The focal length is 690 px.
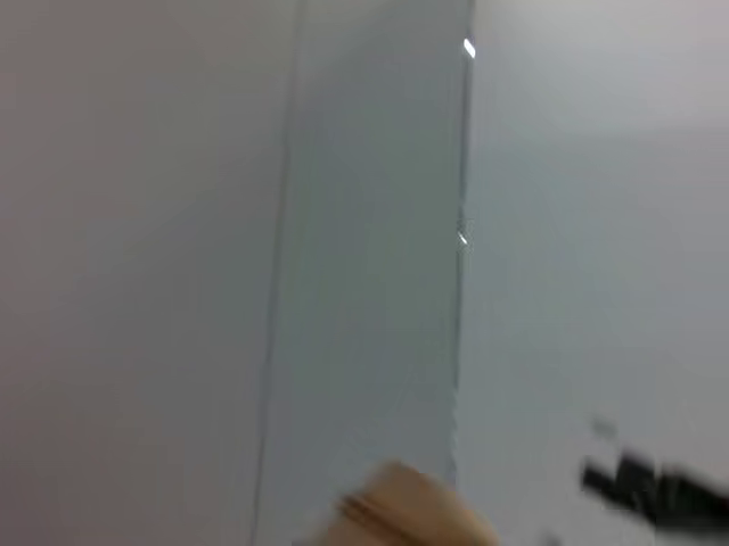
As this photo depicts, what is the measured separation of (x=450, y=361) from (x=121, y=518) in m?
0.507

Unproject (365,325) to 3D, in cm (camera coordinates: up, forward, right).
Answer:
(-5.5, 76.0, 0.9)

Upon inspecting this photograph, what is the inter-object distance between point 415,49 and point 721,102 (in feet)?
1.287

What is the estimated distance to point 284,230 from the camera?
65.2 cm

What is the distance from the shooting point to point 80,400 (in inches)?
18.69

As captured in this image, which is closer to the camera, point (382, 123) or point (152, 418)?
point (152, 418)

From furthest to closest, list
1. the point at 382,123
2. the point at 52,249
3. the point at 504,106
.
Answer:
the point at 504,106 → the point at 382,123 → the point at 52,249

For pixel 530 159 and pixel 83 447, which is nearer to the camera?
pixel 83 447

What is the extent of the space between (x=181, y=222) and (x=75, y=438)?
0.584 ft

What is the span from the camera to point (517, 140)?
1009 mm

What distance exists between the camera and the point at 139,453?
0.512 meters

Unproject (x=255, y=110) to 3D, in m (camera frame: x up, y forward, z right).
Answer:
(0.149, 0.625, -0.091)

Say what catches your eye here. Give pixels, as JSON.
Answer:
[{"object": "bag", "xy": [399, 510]}]

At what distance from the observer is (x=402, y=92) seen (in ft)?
2.760

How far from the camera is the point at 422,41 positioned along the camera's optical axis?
88.7 centimetres

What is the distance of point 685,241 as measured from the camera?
2.864 ft

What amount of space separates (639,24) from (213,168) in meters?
0.677

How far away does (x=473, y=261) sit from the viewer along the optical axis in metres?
1.004
